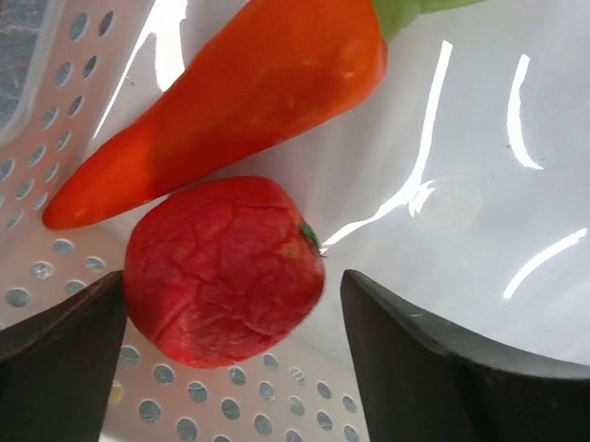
<question>Is the red toy fruit at column 223, row 269 narrow enough to fit in the gripper, which opens to 8.9 cm?
1) Yes
2) No</question>
<answer>1</answer>
<question>Where is the red toy fruit at column 223, row 269 vertically in the frame compared to the carrot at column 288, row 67, up or down?
1) down
2) up</question>
<answer>1</answer>
